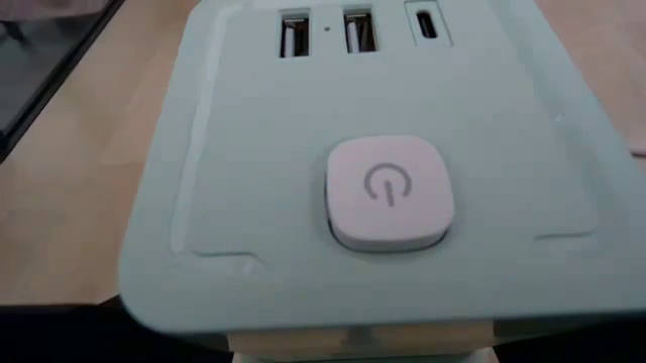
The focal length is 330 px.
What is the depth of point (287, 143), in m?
0.064
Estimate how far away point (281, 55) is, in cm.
7.6
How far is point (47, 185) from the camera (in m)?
0.218
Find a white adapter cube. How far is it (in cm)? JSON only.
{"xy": [391, 210], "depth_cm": 5.2}
